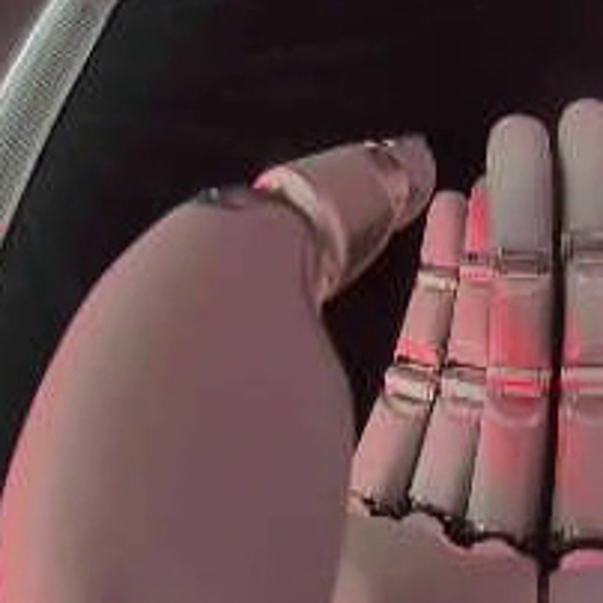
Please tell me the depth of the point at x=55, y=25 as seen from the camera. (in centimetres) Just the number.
142.0

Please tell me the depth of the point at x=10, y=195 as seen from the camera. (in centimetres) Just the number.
137.9

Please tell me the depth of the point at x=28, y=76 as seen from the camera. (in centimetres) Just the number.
137.7

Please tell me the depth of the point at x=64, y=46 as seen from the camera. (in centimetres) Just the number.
145.7

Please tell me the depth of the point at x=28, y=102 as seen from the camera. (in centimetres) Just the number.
139.1

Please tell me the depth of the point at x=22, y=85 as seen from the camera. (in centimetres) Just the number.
136.6

